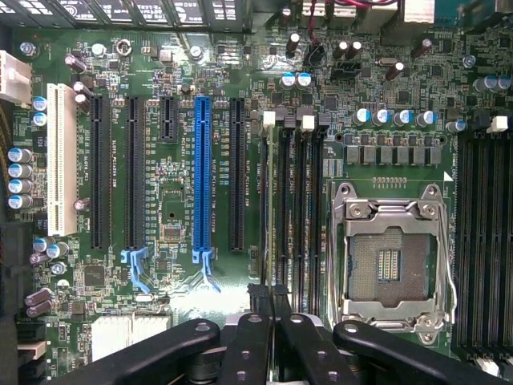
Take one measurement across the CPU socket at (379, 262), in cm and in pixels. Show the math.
Real size ≈ 7.8 cm
Edge pixels: (327, 262), (449, 264)
Apparent size = √((449 − 327)² + (264 − 262)²) = 122 px
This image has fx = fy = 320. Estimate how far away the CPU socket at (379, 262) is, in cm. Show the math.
Distance = focal length × real size / apparent size = 320 × 7.8 / 122 = 20.5 cm
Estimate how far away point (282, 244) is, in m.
0.19
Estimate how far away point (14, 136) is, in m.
0.19
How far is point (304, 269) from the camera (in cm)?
19.6
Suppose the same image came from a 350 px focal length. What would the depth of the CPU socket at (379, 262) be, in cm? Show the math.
Distance = focal length × real size / apparent size = 350 × 7.8 / 122 = 22.4 cm
